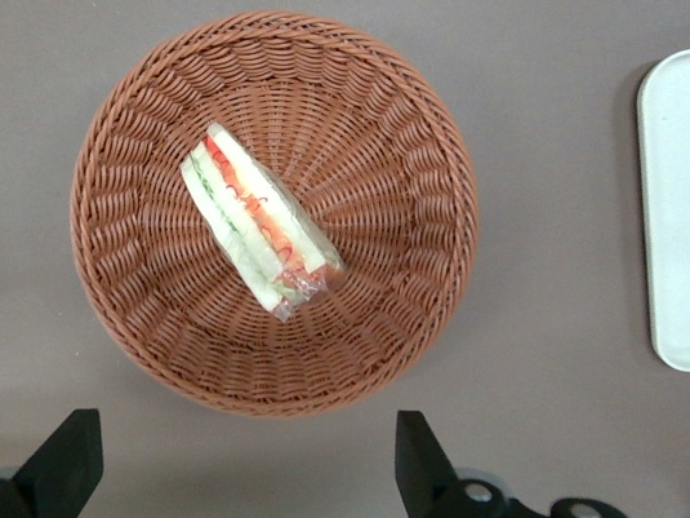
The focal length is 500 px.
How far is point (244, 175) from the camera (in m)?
0.329
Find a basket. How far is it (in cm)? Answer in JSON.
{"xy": [332, 173], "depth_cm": 38.4}
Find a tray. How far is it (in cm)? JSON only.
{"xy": [673, 209], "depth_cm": 40.9}
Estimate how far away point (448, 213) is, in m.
0.361
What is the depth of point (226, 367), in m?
0.406
